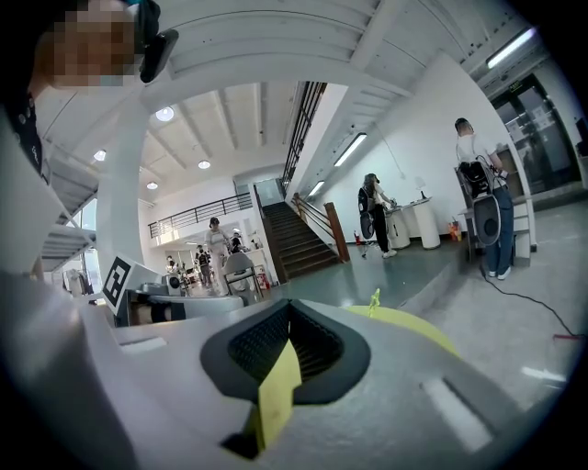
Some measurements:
Please compute the straight-line distance between the surface at column 286, row 114 and the surface at column 253, row 178.
Options: 3.79 m | 6.68 m | 20.73 m | 11.76 m

3.79 m

How far back from the lens is the surface at column 208, row 148?
Options: 11.65 m | 23.91 m | 5.67 m

5.67 m

please estimate depth for the surface at column 201, row 132
Options: 4.58 m | 7.09 m

4.58 m

